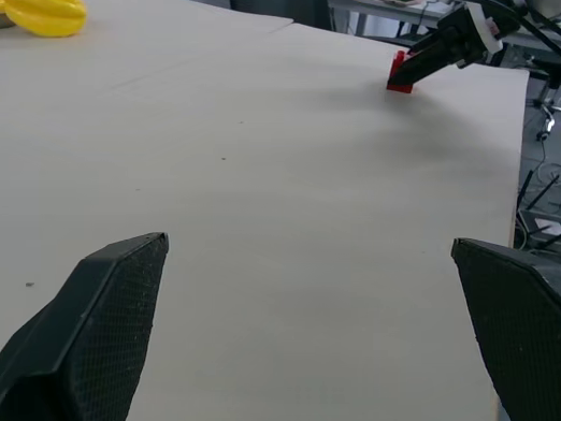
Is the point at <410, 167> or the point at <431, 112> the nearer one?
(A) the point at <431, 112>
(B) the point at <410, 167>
B
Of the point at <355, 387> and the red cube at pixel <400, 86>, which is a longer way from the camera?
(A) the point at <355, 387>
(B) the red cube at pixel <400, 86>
B
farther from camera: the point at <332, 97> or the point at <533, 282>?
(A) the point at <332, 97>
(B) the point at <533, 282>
A
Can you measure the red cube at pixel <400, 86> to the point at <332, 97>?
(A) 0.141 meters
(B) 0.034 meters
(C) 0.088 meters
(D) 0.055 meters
C
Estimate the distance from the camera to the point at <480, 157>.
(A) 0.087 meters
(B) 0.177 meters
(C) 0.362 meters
C
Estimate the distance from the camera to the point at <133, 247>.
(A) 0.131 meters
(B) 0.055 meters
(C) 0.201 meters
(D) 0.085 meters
D
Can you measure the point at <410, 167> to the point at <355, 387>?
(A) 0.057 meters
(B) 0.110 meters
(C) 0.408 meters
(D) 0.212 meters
D
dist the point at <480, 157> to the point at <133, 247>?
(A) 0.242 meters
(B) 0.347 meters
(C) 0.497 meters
B
